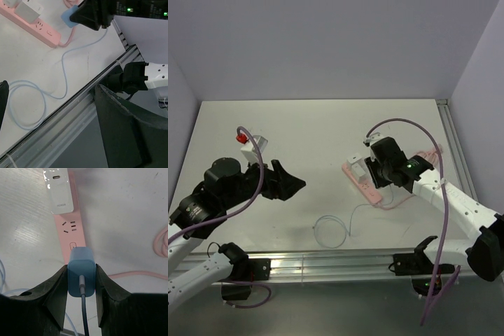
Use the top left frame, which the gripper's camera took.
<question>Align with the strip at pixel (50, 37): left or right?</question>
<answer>Easy: left.</answer>
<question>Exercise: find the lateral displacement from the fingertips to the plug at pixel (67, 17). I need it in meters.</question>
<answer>Just about 0.023 meters right.</answer>
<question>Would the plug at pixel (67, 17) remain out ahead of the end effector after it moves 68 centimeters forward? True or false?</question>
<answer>false</answer>
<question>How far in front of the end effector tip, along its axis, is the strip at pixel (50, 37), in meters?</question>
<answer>0.294 meters forward.</answer>
